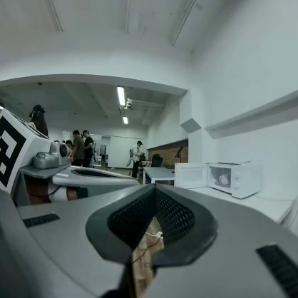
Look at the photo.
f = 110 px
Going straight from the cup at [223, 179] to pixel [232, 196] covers 210 millimetres.
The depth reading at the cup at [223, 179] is 894 millimetres.
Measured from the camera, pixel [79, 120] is 5804 millimetres away.
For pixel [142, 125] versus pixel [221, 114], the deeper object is pixel [142, 125].
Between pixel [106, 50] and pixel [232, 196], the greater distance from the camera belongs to pixel [106, 50].
